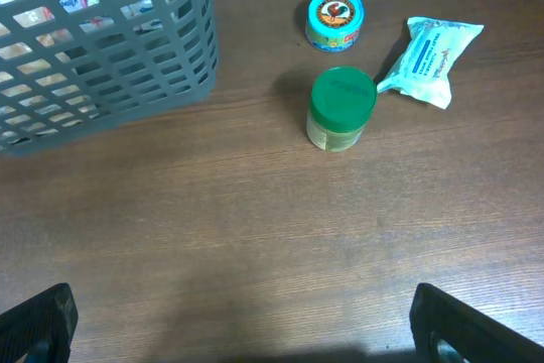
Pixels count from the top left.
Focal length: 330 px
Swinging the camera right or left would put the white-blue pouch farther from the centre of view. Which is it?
Left.
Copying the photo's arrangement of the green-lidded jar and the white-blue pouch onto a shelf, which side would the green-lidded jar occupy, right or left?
Left.
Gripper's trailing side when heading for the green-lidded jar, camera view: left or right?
Left.
